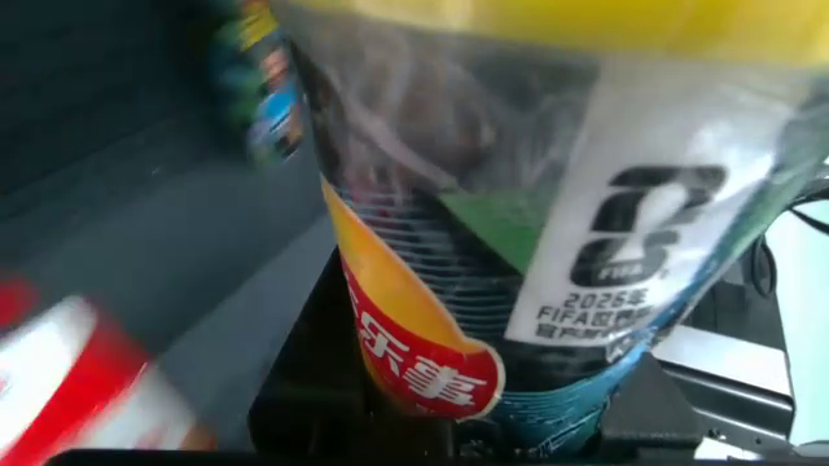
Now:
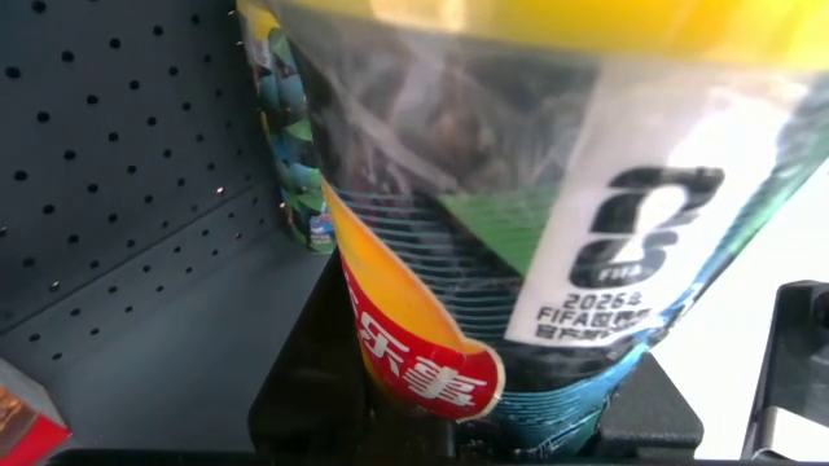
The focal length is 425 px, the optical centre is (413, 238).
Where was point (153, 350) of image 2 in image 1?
[92, 237]
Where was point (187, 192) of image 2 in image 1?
[126, 88]
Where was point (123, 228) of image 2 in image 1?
[61, 113]
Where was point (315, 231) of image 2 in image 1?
[253, 139]
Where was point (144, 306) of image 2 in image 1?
[83, 197]
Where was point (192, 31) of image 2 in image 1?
out of view
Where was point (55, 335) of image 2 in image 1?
out of view
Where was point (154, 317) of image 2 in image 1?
[94, 210]
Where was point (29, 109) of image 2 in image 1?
out of view
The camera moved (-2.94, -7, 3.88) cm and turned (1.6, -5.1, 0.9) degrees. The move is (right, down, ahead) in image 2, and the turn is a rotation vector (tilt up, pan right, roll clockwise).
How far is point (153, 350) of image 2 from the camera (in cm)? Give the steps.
In image 1: (92, 237)
Lens distortion: small
Without the rotation = (92, 237) rotated by (-1.6, 5.1, -0.9) degrees = (148, 253)
Shift in y = 253 - 350 = -97 px
Pixels from centre = 253 - 238 = 15 px
Depth = (focal length * move down - pixels from centre * move ahead) / shift = (425 * (-7) - 15 * 3.88) / (-97) = (-2975 - 58.2) / (-97) = -3033.2 / (-97) = 31.3 cm
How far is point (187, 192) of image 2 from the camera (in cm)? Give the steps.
In image 1: (126, 88)
Lens distortion: small
Without the rotation = (126, 88) rotated by (-1.6, 5.1, -0.9) degrees = (178, 113)
Shift in y = 113 - 192 = -79 px
Pixels from centre = 113 - 238 = -125 px
Depth = (focal length * move down - pixels from centre * move ahead) / shift = (425 * (-7) - (-125) * 3.88) / (-79) = (-2975 - (-485)) / (-79) = -2490 / (-79) = 31.5 cm
